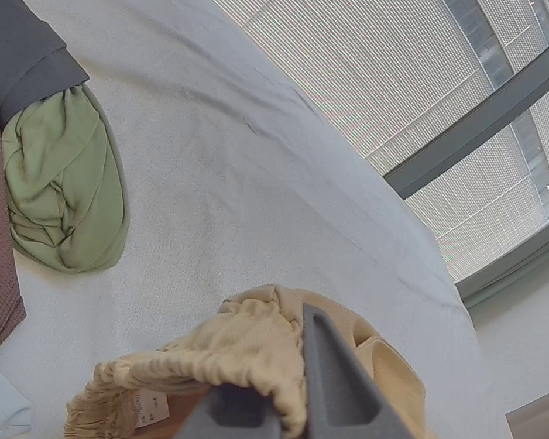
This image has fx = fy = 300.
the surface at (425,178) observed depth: 1.3 meters
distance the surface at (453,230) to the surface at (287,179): 1.5 meters
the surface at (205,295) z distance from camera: 0.3 meters
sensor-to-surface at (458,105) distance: 1.2 meters
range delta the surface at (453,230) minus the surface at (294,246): 1.2 meters
